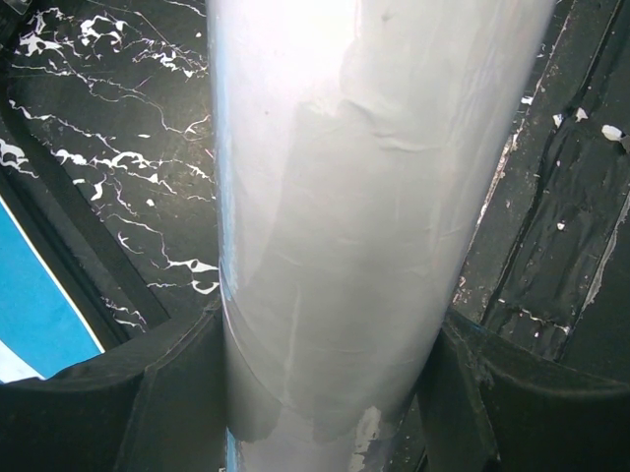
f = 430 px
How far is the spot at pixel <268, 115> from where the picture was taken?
~6.8 centimeters.
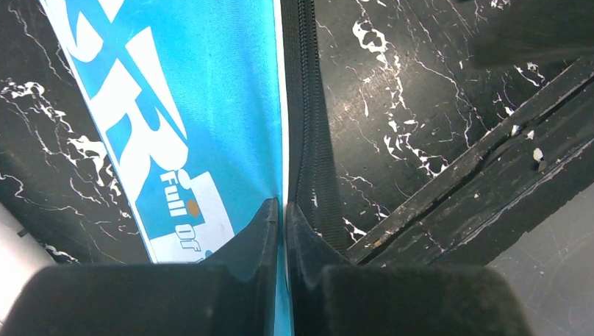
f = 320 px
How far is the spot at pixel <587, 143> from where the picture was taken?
~41.1 centimeters.
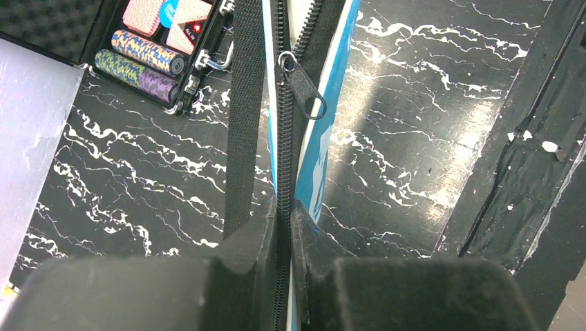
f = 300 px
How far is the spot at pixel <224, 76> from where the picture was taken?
~50.4 centimeters.
